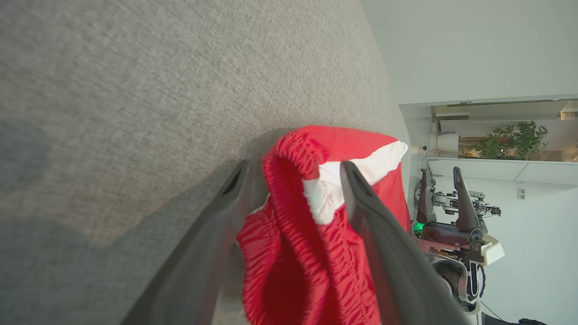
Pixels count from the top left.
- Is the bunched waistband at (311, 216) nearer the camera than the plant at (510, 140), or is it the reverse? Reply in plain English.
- The closer one is the bunched waistband.
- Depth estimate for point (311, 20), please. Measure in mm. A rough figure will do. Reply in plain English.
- Roughly 148 mm.
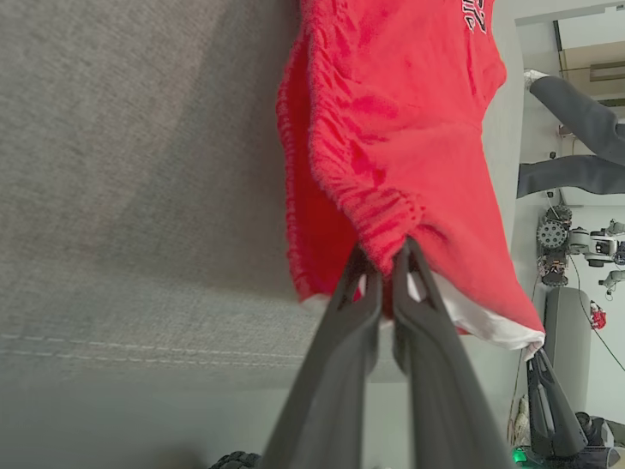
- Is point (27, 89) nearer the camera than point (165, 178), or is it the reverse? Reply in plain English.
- The closer one is point (27, 89).
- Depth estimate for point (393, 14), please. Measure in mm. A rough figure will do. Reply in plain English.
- Roughly 193 mm.
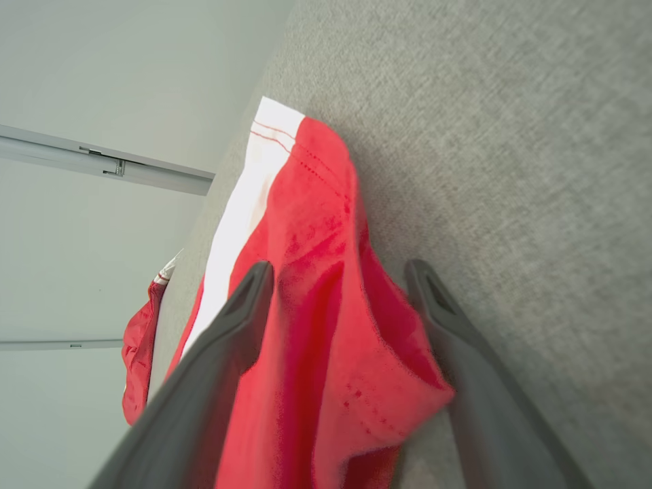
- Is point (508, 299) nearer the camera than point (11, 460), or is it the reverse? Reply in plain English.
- The closer one is point (508, 299).
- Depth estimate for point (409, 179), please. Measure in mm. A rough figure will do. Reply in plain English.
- Roughly 110 mm.
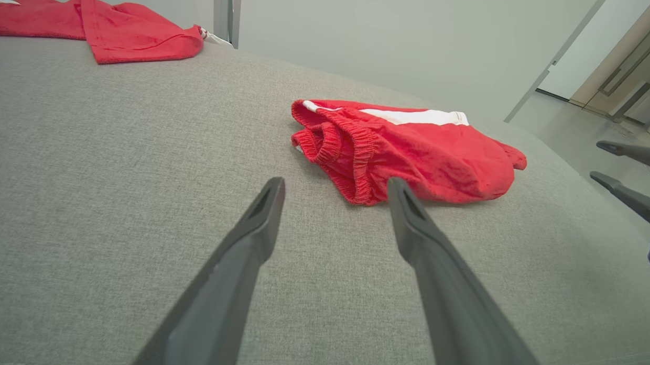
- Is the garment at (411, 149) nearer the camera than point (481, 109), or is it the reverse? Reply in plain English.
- The closer one is the garment at (411, 149).
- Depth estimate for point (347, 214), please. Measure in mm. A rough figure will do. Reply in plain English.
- Roughly 223 mm.
